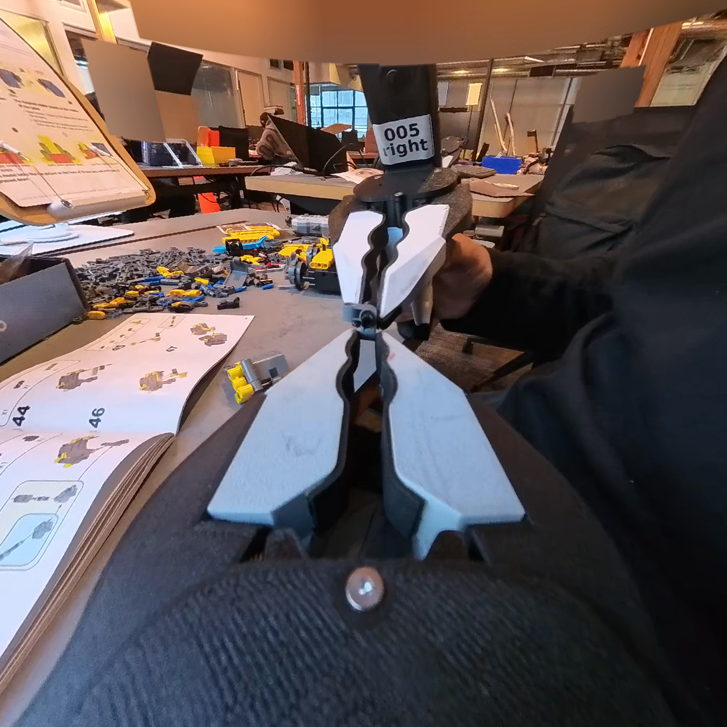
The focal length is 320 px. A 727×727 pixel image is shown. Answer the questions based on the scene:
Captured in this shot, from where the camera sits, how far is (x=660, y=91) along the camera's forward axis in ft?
13.665

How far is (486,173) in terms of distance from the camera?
4.545 ft

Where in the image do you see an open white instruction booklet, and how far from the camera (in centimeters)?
(110, 395), 21.5 centimeters

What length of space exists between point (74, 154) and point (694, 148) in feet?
2.583

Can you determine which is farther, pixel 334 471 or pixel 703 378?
pixel 703 378

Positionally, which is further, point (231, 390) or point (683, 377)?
point (231, 390)

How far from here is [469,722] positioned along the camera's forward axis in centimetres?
3.8

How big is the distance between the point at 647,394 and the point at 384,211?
7.06 inches

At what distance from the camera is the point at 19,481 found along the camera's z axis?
0.149 meters

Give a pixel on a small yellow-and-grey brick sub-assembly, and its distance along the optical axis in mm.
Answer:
(255, 375), 223 mm

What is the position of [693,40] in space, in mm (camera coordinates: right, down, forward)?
(4425, -4337, 4238)

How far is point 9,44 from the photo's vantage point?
52.1 centimetres

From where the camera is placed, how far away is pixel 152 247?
582mm

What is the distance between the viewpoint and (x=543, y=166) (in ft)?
8.377

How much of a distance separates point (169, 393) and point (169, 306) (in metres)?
0.192

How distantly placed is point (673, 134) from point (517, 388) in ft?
4.374

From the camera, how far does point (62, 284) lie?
1.029 feet

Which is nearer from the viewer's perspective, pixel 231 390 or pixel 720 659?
pixel 720 659

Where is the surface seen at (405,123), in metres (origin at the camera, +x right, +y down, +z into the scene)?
(0.028, -0.159, 0.213)
